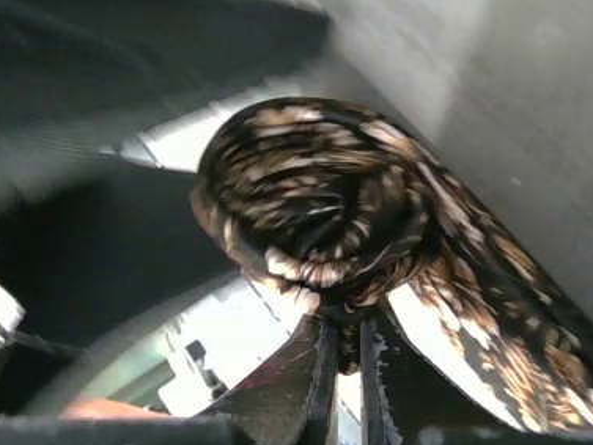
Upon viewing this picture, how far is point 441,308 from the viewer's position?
0.489 feet

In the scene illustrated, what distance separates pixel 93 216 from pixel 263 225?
7.3cm

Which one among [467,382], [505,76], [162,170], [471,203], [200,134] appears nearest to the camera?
[505,76]

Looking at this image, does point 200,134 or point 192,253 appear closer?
point 192,253

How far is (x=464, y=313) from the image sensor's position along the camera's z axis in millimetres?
134

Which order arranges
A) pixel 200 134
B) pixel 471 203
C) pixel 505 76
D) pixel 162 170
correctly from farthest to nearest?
pixel 200 134, pixel 162 170, pixel 471 203, pixel 505 76

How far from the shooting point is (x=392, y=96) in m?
0.126

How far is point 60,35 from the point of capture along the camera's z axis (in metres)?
0.112

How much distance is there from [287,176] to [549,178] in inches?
2.31

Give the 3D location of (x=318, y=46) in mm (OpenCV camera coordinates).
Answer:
(5, -37, 129)

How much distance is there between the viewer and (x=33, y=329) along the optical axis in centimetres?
16.9

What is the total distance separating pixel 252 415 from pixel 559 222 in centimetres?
6.0

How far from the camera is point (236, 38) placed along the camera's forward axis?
11.8 centimetres

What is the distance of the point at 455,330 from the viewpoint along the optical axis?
0.147 m

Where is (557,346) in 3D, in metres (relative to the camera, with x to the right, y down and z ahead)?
(0.049, 0.023, 0.110)

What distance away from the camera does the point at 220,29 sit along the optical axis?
11.6 centimetres

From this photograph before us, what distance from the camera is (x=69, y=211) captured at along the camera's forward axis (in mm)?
188

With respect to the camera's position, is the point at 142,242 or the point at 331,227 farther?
the point at 142,242

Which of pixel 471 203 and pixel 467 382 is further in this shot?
pixel 467 382

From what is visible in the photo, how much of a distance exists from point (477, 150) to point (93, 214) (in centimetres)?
11.9

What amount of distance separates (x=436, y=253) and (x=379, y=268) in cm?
1.6

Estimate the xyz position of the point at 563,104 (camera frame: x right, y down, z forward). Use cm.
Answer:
(3.9, -1.7, 8.6)

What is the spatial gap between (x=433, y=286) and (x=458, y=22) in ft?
0.221
